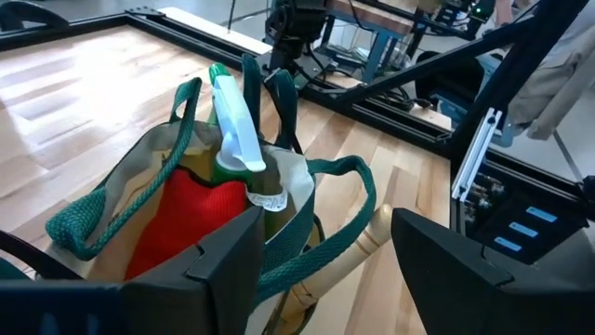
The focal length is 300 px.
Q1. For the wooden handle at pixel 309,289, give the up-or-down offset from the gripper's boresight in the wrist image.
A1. down: 7.2 cm

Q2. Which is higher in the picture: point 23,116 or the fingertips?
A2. point 23,116

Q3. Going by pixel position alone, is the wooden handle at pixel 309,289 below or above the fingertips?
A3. below

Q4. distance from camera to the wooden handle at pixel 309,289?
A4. ~17.9 cm

